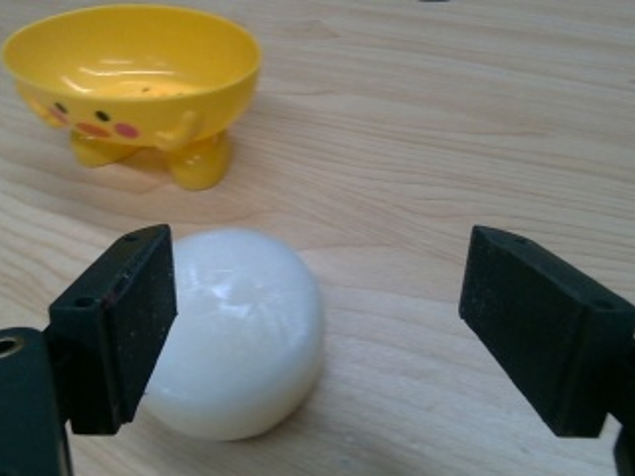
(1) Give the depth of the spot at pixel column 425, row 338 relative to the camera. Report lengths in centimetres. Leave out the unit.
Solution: 16.2
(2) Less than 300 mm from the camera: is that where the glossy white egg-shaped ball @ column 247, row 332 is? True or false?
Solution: True
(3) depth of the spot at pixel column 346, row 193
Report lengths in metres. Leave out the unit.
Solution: 0.205
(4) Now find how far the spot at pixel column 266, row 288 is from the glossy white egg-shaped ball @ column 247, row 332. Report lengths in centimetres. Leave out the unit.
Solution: 1.5
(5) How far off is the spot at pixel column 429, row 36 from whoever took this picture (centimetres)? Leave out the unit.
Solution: 28.9
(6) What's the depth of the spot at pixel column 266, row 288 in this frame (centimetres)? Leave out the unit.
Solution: 13.3
